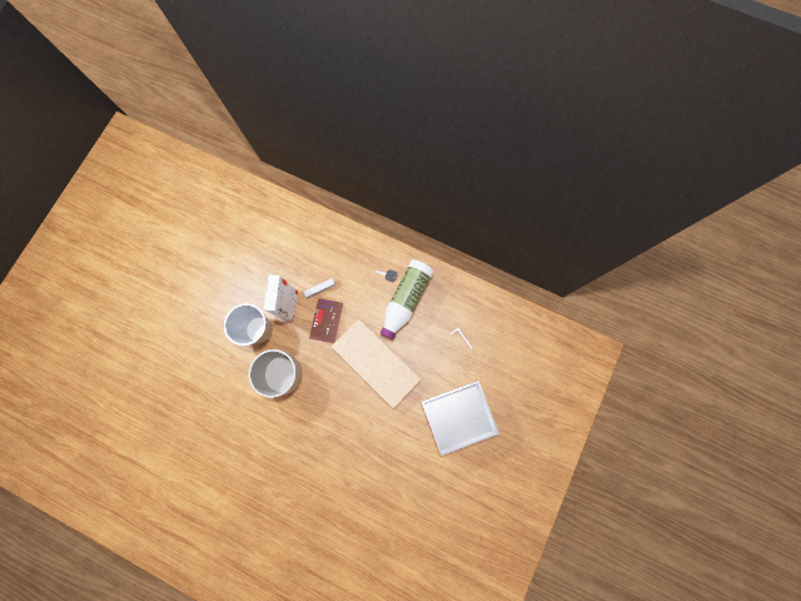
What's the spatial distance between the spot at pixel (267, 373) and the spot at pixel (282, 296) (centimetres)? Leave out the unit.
17.8
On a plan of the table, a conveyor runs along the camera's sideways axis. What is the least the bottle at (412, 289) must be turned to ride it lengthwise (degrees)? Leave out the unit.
63
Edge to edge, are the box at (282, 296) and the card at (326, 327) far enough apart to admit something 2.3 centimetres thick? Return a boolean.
True
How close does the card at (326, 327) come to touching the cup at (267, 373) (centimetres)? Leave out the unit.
4.8
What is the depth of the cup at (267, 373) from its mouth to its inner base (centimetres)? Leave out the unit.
7.1
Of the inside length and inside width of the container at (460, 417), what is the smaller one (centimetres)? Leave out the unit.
9.7
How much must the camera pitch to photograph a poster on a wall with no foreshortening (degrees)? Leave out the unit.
79
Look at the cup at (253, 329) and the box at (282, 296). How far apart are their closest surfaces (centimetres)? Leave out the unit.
1.5
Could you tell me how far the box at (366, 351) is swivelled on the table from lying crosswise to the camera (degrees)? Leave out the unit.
44
